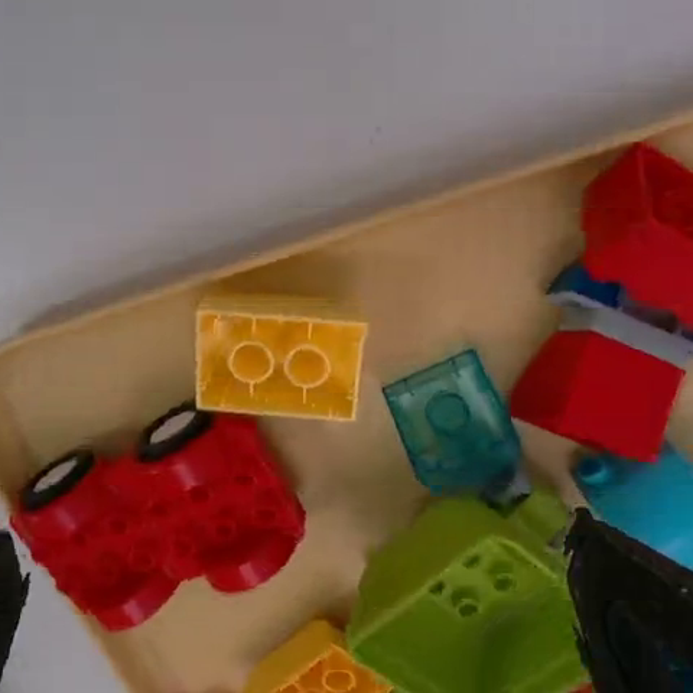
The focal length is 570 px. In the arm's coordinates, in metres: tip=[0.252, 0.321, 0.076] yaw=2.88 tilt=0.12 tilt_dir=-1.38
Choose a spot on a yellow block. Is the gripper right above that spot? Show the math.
Yellow block: pixel (280, 358)
Spot straight below the gripper: (308, 383)
Error right in the image ≈ -0.008 m
Error up in the image ≈ 0.007 m
Image right, in the arm's axes = (cos(yaw), sin(yaw)) = (cos(2.88), sin(2.88)) = (-0.966, 0.259)
Image up, in the arm's axes = (-sin(yaw), cos(yaw)) = (-0.259, -0.966)
Move = error right * image right + error up * image up = -0.008 * (-0.966, 0.259) + 0.007 * (-0.259, -0.966) = (0.006, -0.009) m
Goal = tip + move = (0.252, 0.321) + (0.006, -0.009) = (0.258, 0.312) m
Length of the move = sqrt(0.006^2 + (-0.009)^2) = 0.011 m
Lined up (within 0.02 m)? 0.011 < 0.02, so yes
